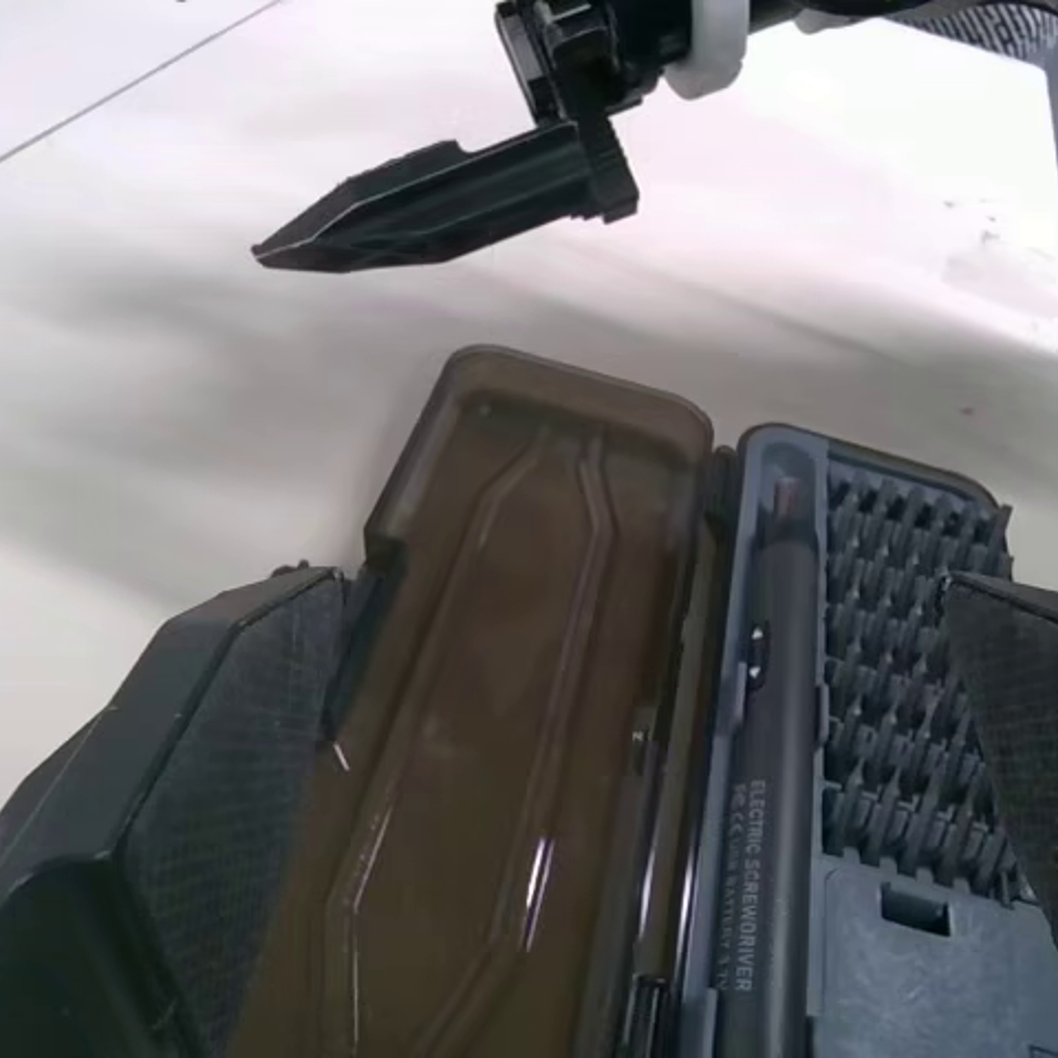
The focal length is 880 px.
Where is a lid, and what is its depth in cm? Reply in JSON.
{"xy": [477, 904], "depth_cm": 17.0}
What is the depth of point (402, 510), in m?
0.22
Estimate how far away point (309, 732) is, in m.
0.09
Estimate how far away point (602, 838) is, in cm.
18.2
